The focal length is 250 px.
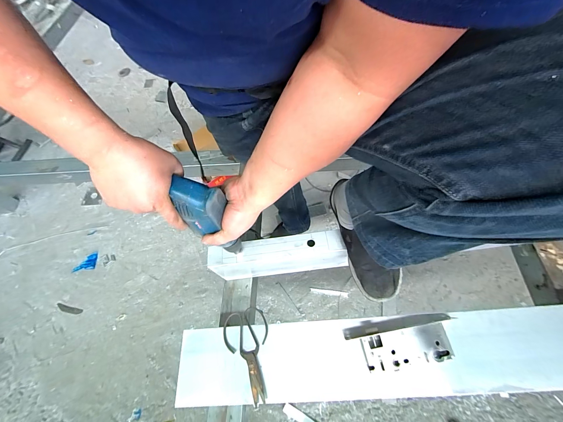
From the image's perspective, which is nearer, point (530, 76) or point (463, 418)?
point (530, 76)

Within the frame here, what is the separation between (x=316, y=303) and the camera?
103.8 cm

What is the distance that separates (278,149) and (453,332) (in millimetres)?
579

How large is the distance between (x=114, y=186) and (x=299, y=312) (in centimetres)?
90.1

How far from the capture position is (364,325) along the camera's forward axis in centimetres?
56.3

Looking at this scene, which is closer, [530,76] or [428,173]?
[530,76]

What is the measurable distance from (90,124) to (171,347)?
1017mm

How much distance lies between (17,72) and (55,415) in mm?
1318

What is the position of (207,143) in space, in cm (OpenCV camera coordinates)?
(-49.8, -45.2, 165.2)

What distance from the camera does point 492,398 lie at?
87.7 centimetres

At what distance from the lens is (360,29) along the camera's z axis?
154mm

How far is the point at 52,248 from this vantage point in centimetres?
130.1

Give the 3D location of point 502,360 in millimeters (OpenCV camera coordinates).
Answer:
(466, 315, 521)

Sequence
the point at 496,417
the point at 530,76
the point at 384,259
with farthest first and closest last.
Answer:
the point at 496,417 → the point at 384,259 → the point at 530,76

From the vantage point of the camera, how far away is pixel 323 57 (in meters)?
0.199

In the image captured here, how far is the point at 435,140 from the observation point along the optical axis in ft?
0.584

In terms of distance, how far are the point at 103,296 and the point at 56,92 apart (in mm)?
1204

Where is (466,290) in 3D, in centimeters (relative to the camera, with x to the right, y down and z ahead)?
(77.5, 33.4, 103.6)

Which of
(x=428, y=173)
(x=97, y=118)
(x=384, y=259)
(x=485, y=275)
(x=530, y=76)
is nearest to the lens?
(x=530, y=76)

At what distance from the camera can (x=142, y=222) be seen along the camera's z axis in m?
1.298

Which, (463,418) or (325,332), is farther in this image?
(463,418)

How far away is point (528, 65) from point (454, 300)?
114.2 centimetres

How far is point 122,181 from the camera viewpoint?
296 millimetres
